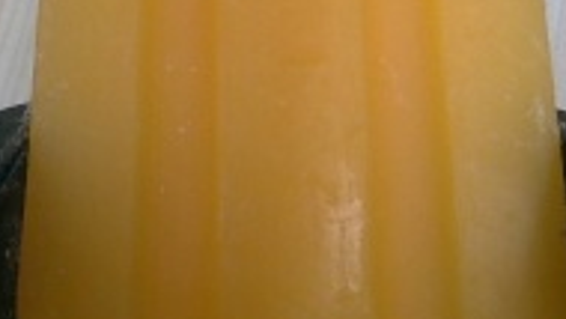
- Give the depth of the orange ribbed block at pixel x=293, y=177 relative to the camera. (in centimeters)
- The depth is 7.8 cm.
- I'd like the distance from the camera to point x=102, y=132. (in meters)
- The camera is 0.078 m from point x=102, y=132.
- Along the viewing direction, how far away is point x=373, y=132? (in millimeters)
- I'd estimate 80 mm.
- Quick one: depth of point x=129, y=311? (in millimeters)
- Roughly 76 mm.
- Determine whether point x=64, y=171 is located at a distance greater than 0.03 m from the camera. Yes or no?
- yes
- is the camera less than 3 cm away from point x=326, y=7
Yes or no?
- no
